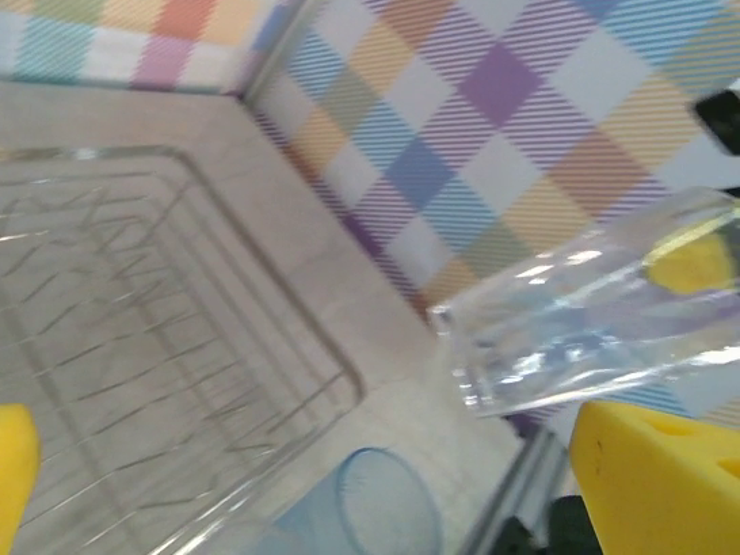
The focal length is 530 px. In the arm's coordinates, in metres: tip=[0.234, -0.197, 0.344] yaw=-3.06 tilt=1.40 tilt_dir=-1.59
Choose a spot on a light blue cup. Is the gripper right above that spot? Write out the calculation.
Light blue cup: pixel (370, 508)
Spot straight below the gripper: below the image
Error right in the image ~ 0.174 m
Error up in the image ~ 0.108 m
Image right, in the arm's axes = (cos(yaw), sin(yaw)) = (cos(-3.06), sin(-3.06)) = (-0.997, -0.082)
Image up, in the arm's axes = (-sin(yaw), cos(yaw)) = (0.082, -0.997)
Move = error right * image right + error up * image up = 0.174 * (-0.997, -0.082) + 0.108 * (0.082, -0.997) = (-0.165, -0.122) m
New position = tip + move = (0.234, -0.197) + (-0.165, -0.122) = (0.069, -0.319) m
Length of the move = sqrt((-0.165)**2 + (-0.122)**2) = 0.205 m
Lined up (within 0.02 m)? 0.205 >= 0.02, so no
